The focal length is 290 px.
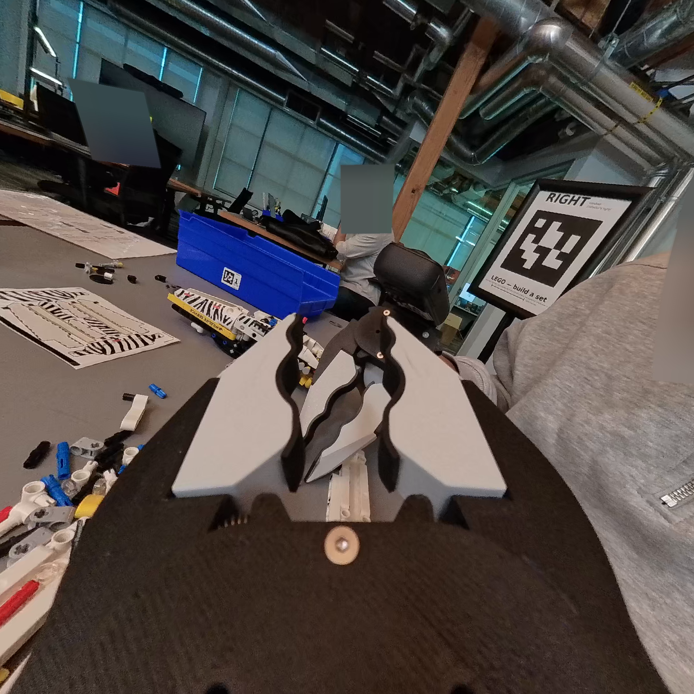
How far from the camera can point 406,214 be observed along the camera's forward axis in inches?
110.24

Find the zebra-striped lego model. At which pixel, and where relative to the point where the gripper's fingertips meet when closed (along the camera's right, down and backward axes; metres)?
(221, 319), offset (-0.143, -0.017, -0.181)

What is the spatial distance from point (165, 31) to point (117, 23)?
1.09 m

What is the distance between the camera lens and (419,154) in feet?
8.74

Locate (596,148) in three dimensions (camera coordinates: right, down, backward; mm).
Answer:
(2135, -1697, -2487)

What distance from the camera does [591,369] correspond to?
262 mm

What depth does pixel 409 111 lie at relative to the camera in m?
3.60

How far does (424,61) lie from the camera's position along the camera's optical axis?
9.280 ft

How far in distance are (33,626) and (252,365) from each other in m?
0.12

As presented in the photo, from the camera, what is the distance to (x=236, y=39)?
416.8 centimetres

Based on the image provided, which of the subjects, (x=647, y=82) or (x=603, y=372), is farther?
(x=647, y=82)

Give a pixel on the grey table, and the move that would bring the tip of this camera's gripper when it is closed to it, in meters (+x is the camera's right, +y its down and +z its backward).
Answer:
(86, 398), offset (-0.188, 0.051, -0.057)

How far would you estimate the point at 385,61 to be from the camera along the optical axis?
3.54 metres

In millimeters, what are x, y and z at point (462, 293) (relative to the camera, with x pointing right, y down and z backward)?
(1737, -807, -4379)

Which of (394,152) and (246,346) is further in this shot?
(394,152)

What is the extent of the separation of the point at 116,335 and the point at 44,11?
8.08 m

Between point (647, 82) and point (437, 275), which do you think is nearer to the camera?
point (437, 275)

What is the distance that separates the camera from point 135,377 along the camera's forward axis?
250 mm

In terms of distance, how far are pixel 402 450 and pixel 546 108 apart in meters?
3.81
